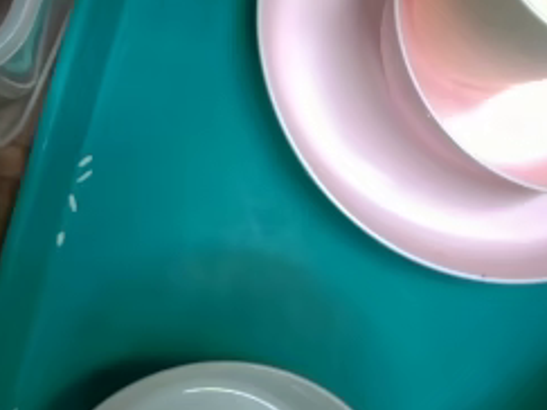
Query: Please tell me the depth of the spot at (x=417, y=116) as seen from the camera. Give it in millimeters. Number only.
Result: 248
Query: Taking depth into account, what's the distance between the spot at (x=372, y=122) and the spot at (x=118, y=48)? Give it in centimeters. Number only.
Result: 9.8
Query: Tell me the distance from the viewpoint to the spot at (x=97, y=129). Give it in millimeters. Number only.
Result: 265
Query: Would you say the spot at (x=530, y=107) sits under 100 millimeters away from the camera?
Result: No
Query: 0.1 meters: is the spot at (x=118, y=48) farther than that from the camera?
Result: Yes
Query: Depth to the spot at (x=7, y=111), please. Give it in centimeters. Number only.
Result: 25.6
